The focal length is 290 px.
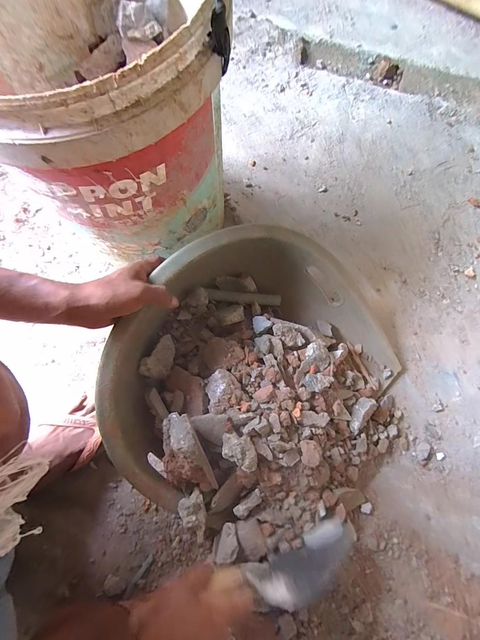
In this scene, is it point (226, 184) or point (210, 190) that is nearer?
point (210, 190)

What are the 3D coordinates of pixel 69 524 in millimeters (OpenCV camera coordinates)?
(-266, 318, 453)

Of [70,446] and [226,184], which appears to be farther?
[226,184]

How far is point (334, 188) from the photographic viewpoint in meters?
0.605

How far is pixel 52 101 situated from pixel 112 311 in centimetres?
19.1

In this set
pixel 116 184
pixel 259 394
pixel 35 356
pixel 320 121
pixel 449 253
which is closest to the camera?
pixel 116 184

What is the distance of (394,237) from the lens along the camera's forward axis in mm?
582

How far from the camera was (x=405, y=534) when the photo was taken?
0.457m

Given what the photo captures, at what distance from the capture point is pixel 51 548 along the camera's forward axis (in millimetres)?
439

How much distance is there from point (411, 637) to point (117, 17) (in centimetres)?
89.7

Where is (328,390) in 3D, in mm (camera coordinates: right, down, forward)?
(136, 109, 448)

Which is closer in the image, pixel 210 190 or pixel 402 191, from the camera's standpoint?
pixel 210 190

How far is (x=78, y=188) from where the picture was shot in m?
0.302

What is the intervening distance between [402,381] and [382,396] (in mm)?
52

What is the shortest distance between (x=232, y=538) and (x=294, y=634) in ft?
0.521

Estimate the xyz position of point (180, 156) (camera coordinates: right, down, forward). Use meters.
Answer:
(-0.064, -0.177, 0.314)

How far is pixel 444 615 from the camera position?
405mm

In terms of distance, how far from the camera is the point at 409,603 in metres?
0.412

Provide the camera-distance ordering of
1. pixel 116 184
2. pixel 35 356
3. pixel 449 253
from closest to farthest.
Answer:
pixel 116 184 → pixel 35 356 → pixel 449 253

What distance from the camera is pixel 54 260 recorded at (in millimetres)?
573

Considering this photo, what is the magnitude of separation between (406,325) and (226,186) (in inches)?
17.65

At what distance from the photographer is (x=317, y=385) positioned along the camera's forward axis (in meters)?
0.420

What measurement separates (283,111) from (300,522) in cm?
78.6
